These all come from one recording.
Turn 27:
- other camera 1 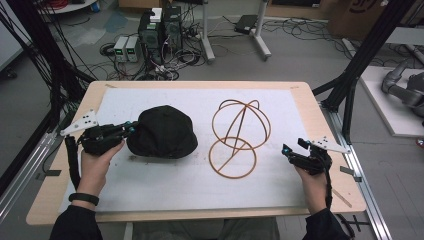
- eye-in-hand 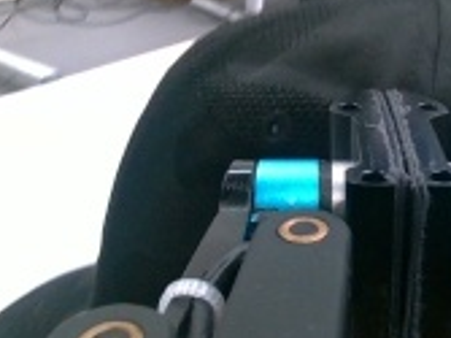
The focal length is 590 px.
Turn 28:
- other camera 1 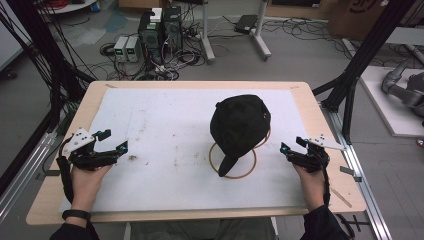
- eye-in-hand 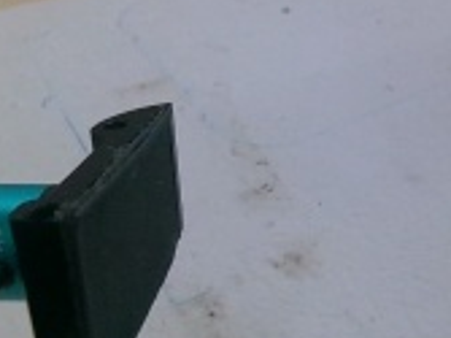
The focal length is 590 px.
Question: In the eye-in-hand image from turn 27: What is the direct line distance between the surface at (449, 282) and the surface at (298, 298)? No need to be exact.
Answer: 0.04 meters

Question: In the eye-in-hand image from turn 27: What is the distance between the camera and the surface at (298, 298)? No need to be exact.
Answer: 0.06 meters

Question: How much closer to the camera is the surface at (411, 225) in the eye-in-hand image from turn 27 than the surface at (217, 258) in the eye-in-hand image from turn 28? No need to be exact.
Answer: 0.13 meters

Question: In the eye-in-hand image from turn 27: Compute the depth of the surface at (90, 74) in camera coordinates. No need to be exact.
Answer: 0.54 meters

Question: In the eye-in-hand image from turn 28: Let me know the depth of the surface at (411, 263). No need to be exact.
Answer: 0.21 meters

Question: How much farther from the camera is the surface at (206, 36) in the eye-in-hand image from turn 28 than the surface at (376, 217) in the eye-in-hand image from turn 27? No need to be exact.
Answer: 0.26 meters

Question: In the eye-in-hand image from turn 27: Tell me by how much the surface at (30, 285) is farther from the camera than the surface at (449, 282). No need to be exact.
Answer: 0.22 meters

